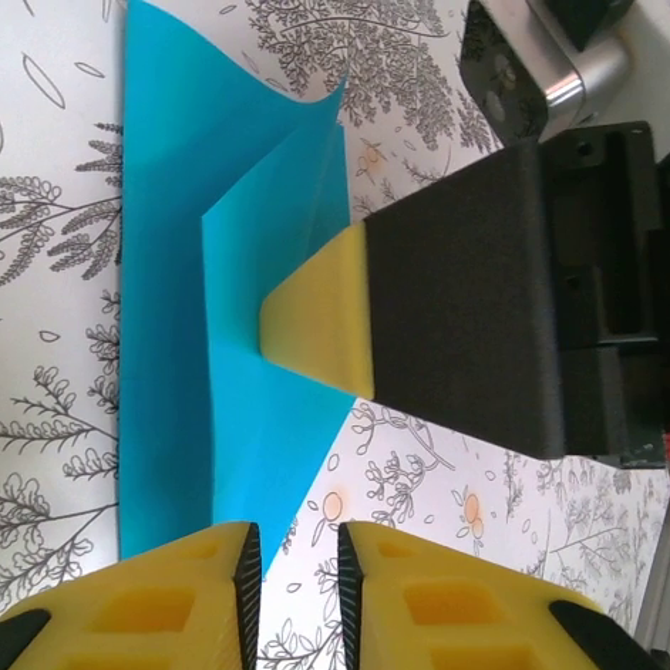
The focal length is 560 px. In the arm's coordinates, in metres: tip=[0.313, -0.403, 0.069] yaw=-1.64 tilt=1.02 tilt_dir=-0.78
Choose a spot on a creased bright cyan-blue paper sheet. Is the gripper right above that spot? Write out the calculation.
Creased bright cyan-blue paper sheet: pixel (225, 434)
Spot straight below the gripper: (141, 530)
Gap right in the picture ≈ 0.019 m
Gap up in the picture ≈ 0.022 m
Picture right, in the arm's axes = (cos(yaw), sin(yaw)) = (cos(-1.64), sin(-1.64)) = (-0.069, -0.998)
Picture up, in the arm's axes = (-sin(yaw), cos(yaw)) = (0.998, -0.069)
Move = gap right * picture right + gap up * picture up = 0.019 * (-0.069, -0.998) + 0.022 * (0.998, -0.069) = (0.021, -0.020) m
New position = tip + move = (0.313, -0.403) + (0.021, -0.020) = (0.334, -0.423) m
Length of the move = sqrt(0.021^2 + (-0.020)^2) = 0.029 m
Lined up (within 0.02 m)? 0.029 >= 0.02, so no
